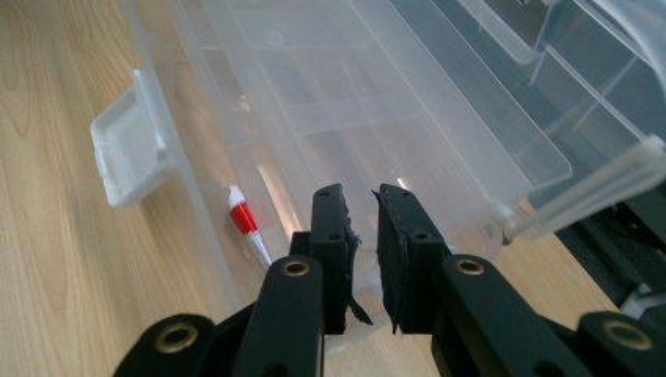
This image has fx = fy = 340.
Operator: how far away is the latch seen at (129,148) from the camera in this shot
Robot: 20.9 cm
Operator: Length of the straight line joining the latch seen at (129,148) and the surface at (404,280)?
Robot: 19.8 cm
Operator: hey which is further back, the surface at (450,349) or the surface at (665,253)
Robot: The surface at (665,253)
Operator: What's the range from the camera to the surface at (51,27)?
Robot: 32.0 cm
